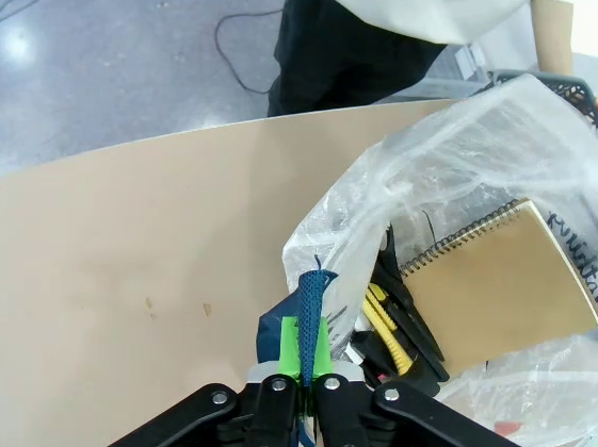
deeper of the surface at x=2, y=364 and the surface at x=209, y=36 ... the surface at x=209, y=36
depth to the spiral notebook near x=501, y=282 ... 11 inches
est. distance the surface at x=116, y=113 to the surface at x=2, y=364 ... 45 inches
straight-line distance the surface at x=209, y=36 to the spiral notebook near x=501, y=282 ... 57 inches
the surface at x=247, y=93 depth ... 54 inches
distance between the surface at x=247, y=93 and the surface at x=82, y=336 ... 47 inches
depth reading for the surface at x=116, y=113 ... 49 inches
